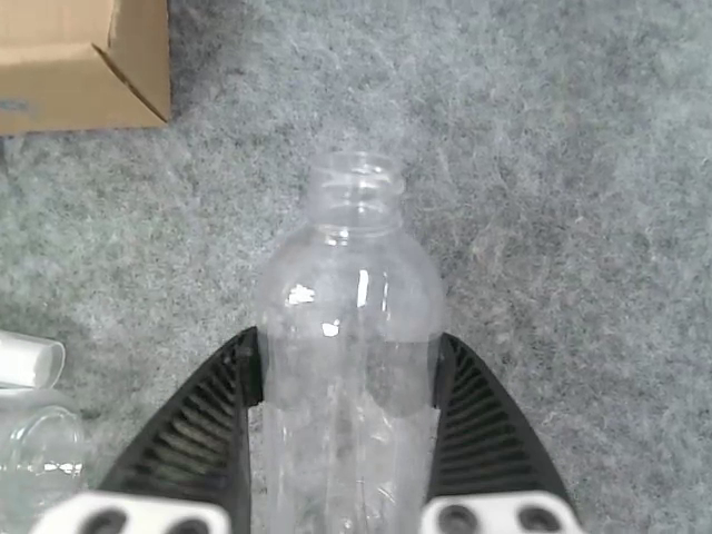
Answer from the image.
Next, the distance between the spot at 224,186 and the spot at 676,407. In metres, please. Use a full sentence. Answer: Measured in 3D, the distance from the spot at 224,186 to the spot at 676,407 is 0.186 m.
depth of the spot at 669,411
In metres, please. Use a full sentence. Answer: Looking through the camera, the spot at 669,411 is about 0.185 m away.
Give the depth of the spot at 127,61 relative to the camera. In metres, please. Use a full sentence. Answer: From where the picture was taken, the spot at 127,61 is about 0.139 m away.
